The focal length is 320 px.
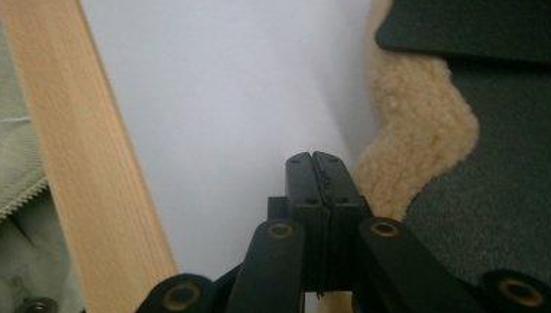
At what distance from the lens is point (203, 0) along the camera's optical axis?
0.141 metres

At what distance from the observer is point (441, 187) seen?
94mm

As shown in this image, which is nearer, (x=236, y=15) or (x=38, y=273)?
(x=236, y=15)

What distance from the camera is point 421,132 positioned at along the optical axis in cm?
9.2

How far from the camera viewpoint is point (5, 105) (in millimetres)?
189

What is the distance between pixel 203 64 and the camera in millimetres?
136

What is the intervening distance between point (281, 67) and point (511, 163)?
0.090m

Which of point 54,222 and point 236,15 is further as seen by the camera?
point 54,222

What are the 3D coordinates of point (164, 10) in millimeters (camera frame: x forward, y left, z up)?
(142, 50, 65)

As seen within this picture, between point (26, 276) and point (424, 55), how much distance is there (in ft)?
0.671

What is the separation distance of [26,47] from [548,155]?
0.234 m

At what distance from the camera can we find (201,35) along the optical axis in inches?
5.44

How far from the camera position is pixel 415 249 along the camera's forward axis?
63 millimetres

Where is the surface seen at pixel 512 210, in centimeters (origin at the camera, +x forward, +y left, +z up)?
(9.3, -7.2, -1.7)

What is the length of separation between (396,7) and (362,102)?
41 mm

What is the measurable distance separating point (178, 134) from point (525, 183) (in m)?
0.124

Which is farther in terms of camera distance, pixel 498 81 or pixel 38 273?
pixel 38 273

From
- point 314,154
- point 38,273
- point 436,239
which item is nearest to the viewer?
point 436,239

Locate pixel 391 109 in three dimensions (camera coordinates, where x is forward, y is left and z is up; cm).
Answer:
(9.5, -3.5, 1.4)

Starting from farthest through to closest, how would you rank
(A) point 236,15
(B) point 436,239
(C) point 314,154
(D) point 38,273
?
(D) point 38,273
(A) point 236,15
(C) point 314,154
(B) point 436,239

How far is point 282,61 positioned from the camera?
134mm

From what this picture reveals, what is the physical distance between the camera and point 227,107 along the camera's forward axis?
0.433ft

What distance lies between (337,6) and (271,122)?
60 mm
